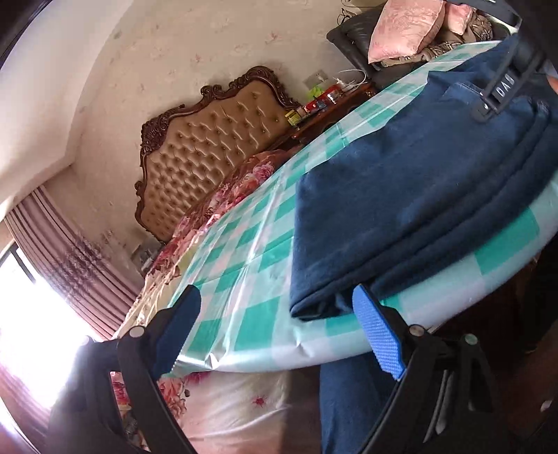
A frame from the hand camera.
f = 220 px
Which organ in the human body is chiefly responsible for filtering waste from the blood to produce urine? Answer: The kidney
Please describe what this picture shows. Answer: A dark blue garment lies on a green and white checked surface in a bedroom, with black gripper parts in the foreground and a bed with a tufted headboard in the background.
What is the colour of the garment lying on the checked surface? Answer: The garment is dark blue.
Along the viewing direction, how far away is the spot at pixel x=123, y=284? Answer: 2.060 m
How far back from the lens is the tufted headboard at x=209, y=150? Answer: 1.643 m
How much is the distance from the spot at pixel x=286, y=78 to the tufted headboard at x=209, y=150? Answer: 0.854 m
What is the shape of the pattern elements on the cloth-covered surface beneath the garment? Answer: Squares, in a checked pattern
